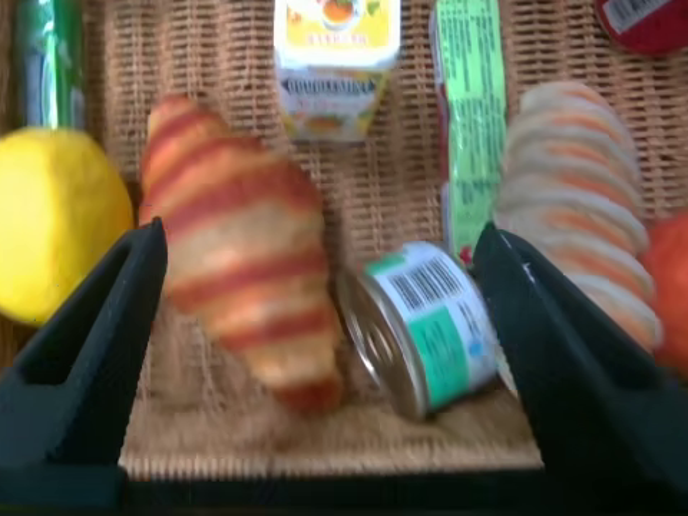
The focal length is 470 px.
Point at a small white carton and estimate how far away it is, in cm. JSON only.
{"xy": [340, 58], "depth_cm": 14.9}
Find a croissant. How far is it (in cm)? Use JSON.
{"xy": [245, 245], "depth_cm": 18.3}
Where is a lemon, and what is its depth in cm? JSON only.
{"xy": [42, 217], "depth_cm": 17.0}
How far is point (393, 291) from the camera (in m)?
0.171
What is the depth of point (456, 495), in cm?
21.9
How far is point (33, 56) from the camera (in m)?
0.224
